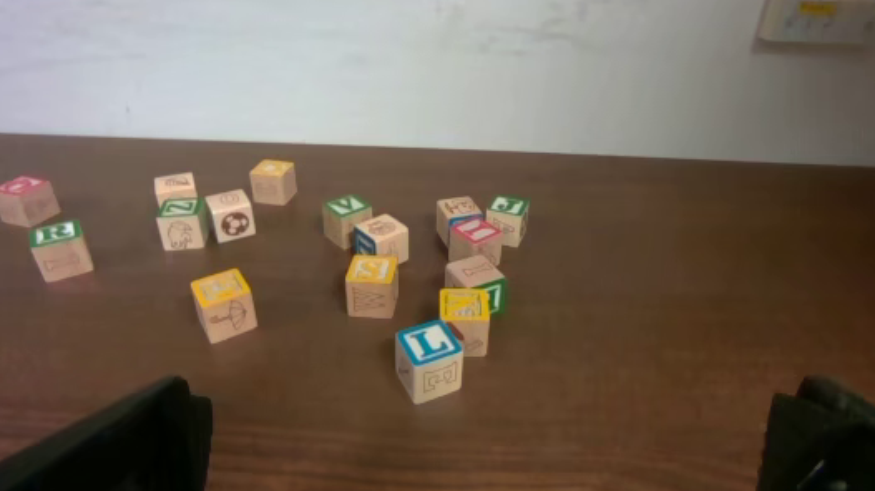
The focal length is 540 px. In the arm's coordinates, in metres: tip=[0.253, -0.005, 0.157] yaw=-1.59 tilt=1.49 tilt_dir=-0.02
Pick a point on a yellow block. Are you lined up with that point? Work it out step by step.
Yellow block: at (219, 287)
Where the gripper would land if lowered vertically: below the picture
Error right in the picture ~ -0.149 m
Error up in the picture ~ 0.206 m
Picture right, in the arm's axes = (cos(yaw), sin(yaw)) = (cos(-1.59), sin(-1.59)) = (-0.019, -1.000)
Picture up, in the arm's axes = (-sin(yaw), cos(yaw)) = (1.000, -0.019)
Move = error right * picture right + error up * picture up = -0.149 * (-0.019, -1.000) + 0.206 * (1.000, -0.019) = (0.209, 0.145) m
Target = tip + move = (0.253, -0.005) + (0.209, 0.145) = (0.462, 0.140) m
Length of the move = sqrt(0.209**2 + 0.145**2) = 0.254 m
Lined up (within 0.02 m)? 0.254 >= 0.02, so no
